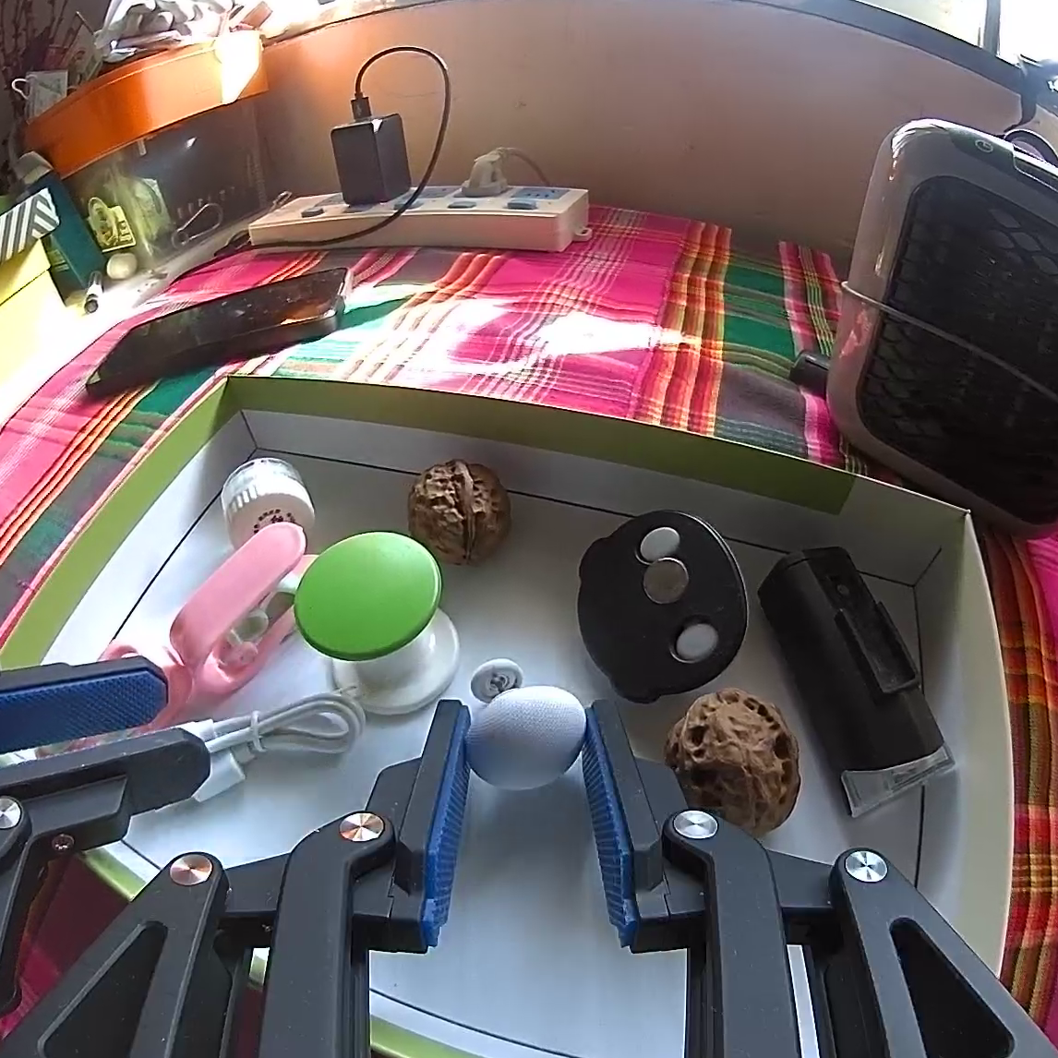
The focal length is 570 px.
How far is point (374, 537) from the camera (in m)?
0.127
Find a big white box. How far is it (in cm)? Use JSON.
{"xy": [978, 619], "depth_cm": 10.5}
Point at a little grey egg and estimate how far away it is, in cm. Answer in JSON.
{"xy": [527, 737], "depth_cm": 10.7}
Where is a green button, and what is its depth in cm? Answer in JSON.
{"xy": [368, 592], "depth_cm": 11.8}
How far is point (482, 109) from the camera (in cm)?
36.6
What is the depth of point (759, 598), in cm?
14.1
